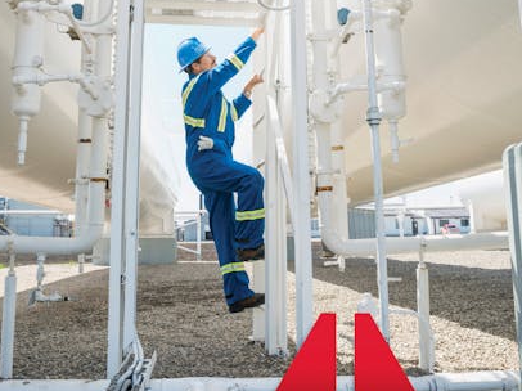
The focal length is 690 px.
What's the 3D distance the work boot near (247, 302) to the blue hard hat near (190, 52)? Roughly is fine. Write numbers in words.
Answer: One hundred seventy-nine centimetres
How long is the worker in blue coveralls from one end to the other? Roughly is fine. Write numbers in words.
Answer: One hundred eighty-one centimetres
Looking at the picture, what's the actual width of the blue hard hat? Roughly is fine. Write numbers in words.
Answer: Twenty-one centimetres
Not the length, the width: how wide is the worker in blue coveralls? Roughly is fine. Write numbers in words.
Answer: Forty-four centimetres
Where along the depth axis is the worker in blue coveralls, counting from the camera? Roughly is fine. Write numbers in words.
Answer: Four hundred sixty-two centimetres
